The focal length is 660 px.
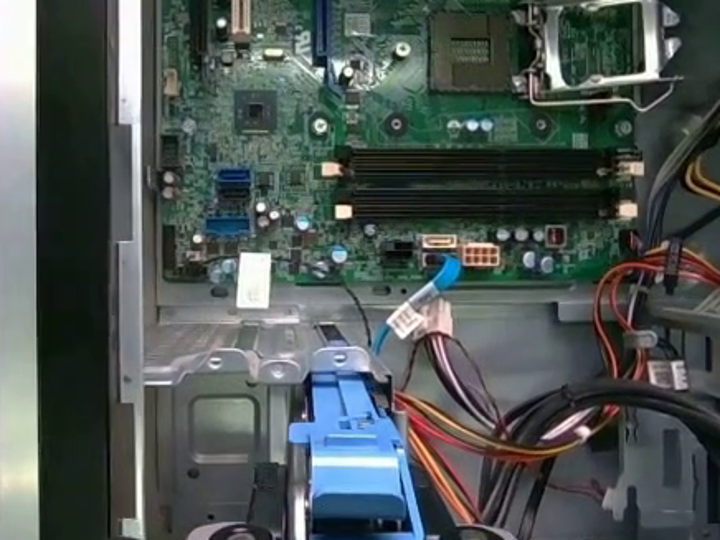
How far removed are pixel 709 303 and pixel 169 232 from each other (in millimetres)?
260

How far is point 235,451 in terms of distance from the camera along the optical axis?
0.345 meters

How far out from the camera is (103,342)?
169 millimetres

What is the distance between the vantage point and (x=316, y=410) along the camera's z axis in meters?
0.164

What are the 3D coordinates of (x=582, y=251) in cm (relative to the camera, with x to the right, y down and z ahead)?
(11.4, -1.0, 34.8)

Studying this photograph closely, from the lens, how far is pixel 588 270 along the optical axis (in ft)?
1.146

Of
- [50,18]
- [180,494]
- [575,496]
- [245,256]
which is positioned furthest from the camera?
[575,496]

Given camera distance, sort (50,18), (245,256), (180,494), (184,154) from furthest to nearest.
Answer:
(180,494)
(184,154)
(245,256)
(50,18)

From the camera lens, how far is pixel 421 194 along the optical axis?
0.331 metres

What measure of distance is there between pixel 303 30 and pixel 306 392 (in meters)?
0.205

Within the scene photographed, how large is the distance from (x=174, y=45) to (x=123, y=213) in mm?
177

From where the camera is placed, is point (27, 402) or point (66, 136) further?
point (27, 402)

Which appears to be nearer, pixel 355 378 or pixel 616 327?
pixel 355 378

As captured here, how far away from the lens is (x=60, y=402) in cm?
16.7

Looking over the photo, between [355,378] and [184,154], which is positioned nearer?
[355,378]

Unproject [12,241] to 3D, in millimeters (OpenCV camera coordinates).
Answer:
(-184, -15, 329)

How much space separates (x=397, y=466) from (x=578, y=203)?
9.79 inches

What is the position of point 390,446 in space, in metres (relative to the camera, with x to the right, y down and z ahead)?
(0.006, 0.036, 0.134)

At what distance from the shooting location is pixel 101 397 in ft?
0.554

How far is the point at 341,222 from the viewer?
330 mm

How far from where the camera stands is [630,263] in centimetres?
32.6

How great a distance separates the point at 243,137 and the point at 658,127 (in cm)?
22.2

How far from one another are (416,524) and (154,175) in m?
0.237
